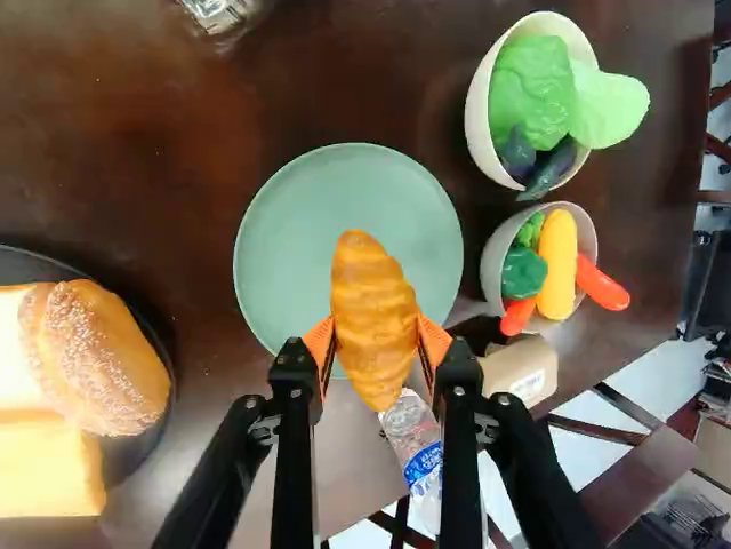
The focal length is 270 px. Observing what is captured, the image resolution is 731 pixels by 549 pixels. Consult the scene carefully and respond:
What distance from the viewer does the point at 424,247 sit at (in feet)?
1.065

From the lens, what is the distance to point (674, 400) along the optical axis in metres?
2.520

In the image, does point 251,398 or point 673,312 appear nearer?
point 251,398

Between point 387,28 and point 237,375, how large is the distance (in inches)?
14.98

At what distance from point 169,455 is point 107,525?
0.338 ft

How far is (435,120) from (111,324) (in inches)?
13.75

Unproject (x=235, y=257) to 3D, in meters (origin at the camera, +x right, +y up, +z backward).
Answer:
(-0.125, 0.024, -0.244)

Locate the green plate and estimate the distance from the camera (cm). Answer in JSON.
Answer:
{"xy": [286, 229], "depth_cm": 26.7}

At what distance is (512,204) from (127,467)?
519 millimetres

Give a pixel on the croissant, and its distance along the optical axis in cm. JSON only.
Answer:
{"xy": [371, 302], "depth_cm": 17.0}

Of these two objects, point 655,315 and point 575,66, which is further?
point 655,315

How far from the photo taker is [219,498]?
0.089 metres

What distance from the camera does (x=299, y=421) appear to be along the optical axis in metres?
0.114

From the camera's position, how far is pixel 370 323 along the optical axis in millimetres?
170

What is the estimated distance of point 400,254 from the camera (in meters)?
0.318

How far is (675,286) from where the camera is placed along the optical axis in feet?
1.915

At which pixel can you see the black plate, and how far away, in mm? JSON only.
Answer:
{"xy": [125, 454], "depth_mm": 253}

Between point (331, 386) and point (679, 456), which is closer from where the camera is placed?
point (331, 386)

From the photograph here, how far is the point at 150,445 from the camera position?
258mm

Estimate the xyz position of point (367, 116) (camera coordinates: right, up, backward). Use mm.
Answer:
(-9, 169, -275)
